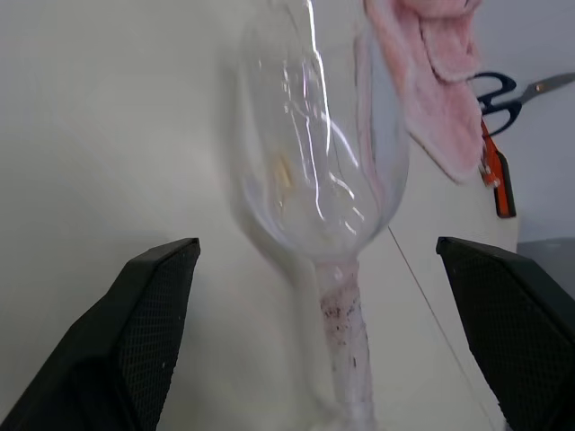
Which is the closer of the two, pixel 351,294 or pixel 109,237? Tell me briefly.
Going with pixel 109,237.
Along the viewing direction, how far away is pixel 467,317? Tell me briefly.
8.7 centimeters.
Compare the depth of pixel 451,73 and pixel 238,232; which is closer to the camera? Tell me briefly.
Pixel 238,232 is in front.
